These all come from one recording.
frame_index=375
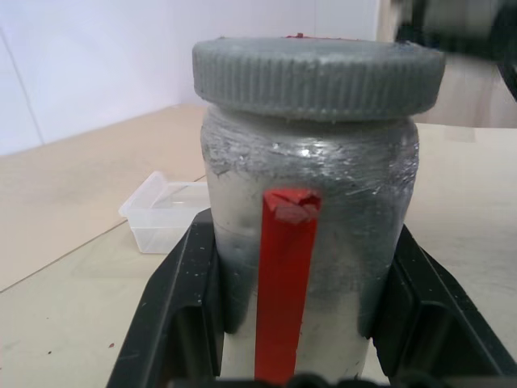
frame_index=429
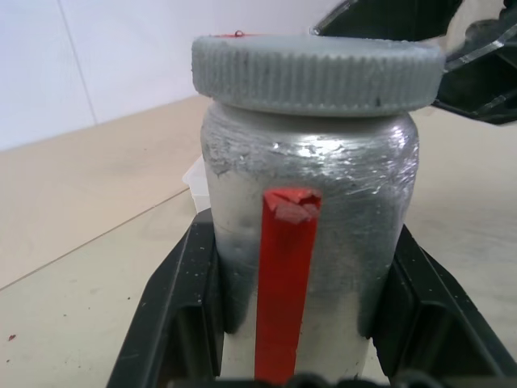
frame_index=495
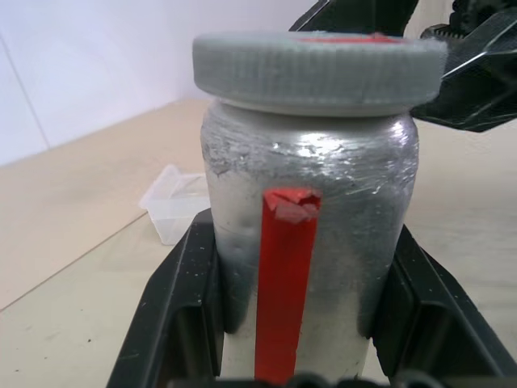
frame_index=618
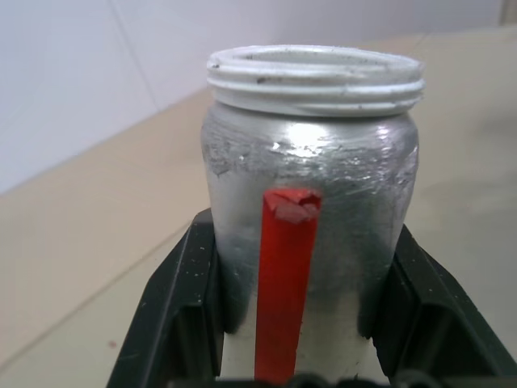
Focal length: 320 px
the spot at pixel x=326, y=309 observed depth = 64 millimetres
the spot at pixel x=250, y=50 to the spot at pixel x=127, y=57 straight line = 649 millimetres
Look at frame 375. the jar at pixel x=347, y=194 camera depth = 56 millimetres
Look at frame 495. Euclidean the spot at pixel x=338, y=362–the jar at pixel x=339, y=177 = 47 millimetres
